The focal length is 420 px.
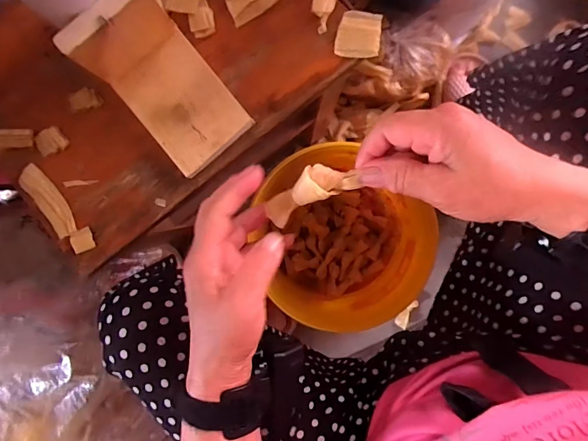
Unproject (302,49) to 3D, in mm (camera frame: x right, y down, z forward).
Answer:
(7, -148, 372)

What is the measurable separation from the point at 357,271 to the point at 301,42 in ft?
1.44

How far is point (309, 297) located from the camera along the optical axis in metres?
0.70

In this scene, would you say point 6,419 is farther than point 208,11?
Yes

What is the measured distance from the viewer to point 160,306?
367 millimetres

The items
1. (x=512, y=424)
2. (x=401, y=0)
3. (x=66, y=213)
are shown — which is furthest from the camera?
(x=401, y=0)

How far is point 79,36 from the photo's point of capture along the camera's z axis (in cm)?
30.3

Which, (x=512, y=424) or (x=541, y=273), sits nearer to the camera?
(x=512, y=424)

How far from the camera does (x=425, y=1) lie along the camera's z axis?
2.250ft

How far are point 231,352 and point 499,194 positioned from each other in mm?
195

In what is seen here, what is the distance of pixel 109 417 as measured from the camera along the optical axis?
1.756 ft

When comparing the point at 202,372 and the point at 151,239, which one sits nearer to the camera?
the point at 202,372

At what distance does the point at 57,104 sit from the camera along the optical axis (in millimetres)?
397

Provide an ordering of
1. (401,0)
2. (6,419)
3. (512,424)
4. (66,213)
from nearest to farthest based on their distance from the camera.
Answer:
1. (512,424)
2. (66,213)
3. (6,419)
4. (401,0)

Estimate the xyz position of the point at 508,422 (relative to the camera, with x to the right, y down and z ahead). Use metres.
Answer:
(0.132, 0.125, 0.256)

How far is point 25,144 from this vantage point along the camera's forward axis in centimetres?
38.3

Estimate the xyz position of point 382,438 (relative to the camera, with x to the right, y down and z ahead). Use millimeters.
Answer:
(72, 178, 335)

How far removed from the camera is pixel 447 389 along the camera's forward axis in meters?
0.32

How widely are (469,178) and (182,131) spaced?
23.4 cm

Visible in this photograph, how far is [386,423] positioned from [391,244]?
1.388 feet

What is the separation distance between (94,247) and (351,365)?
0.31 m

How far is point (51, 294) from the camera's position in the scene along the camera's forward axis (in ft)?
1.64

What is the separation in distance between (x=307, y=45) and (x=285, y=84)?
0.122 ft
